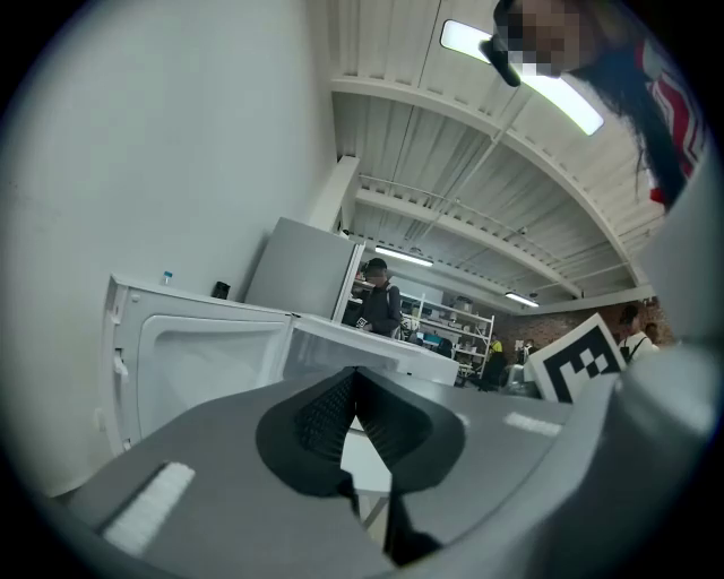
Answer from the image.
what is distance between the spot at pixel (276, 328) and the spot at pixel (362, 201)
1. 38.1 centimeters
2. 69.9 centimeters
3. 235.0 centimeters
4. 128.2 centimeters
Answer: 3. 235.0 centimeters
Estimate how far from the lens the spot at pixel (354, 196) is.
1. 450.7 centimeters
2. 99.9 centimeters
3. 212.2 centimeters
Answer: 3. 212.2 centimeters
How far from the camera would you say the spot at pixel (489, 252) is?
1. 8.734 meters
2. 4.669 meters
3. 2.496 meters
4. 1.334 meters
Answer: 3. 2.496 meters
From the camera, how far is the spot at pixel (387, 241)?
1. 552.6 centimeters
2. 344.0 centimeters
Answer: 2. 344.0 centimeters
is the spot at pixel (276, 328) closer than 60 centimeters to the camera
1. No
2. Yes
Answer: 2. Yes
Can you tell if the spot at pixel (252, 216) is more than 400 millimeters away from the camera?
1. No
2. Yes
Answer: 2. Yes
